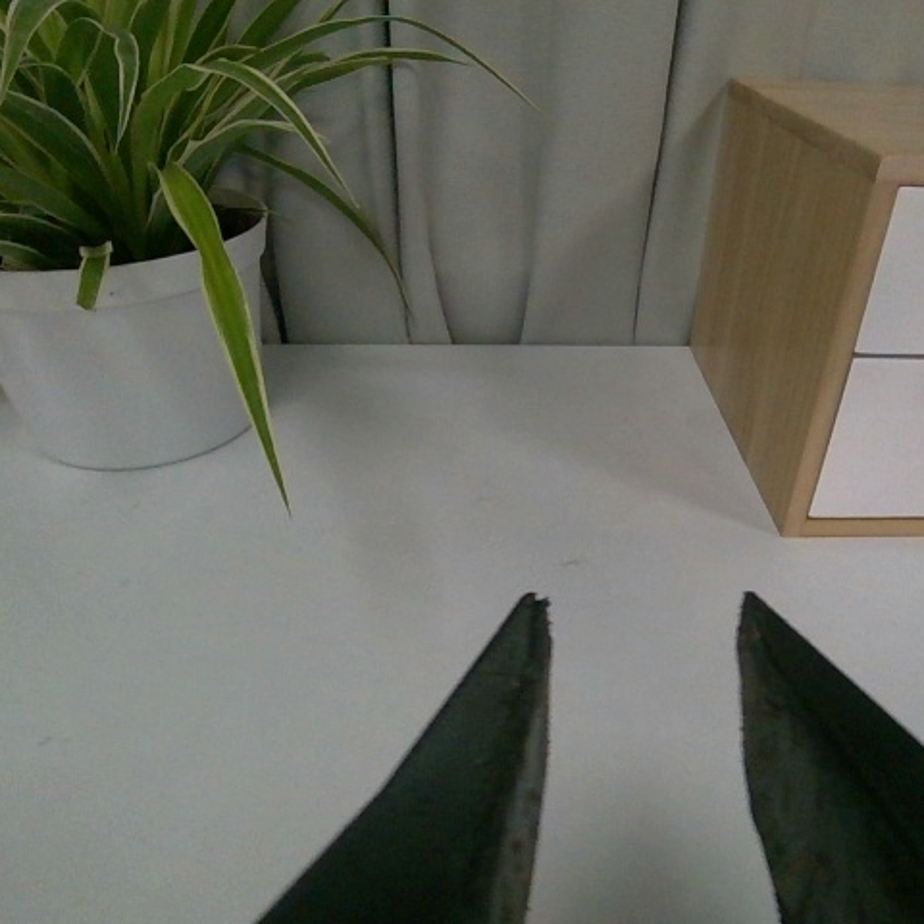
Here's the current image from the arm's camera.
Tell me the horizontal and vertical moves to align the end effector with the plant.
Answer:
Left by 0.228 meters, up by 0.034 meters
How far apart are the jaw tips and the white pot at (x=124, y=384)?
Answer:
About 0.416 meters
